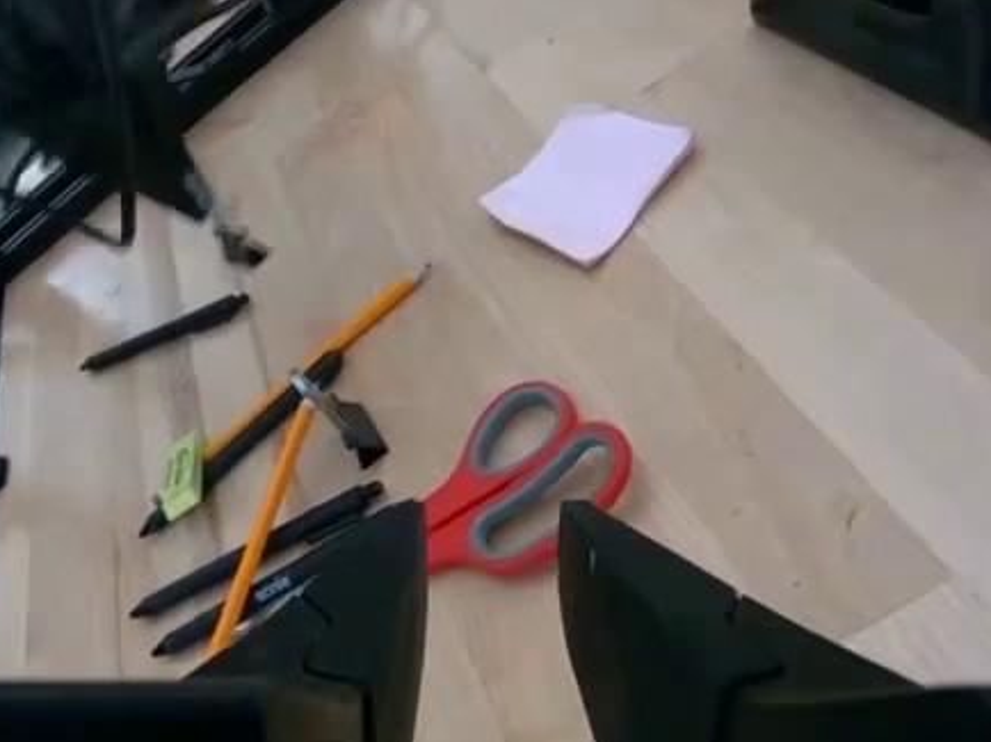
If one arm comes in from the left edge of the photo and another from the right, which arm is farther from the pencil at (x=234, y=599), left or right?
right
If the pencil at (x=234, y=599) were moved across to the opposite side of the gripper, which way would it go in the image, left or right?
right
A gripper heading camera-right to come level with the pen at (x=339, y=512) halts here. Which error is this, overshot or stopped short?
overshot
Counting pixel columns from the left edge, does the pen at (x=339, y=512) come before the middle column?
yes
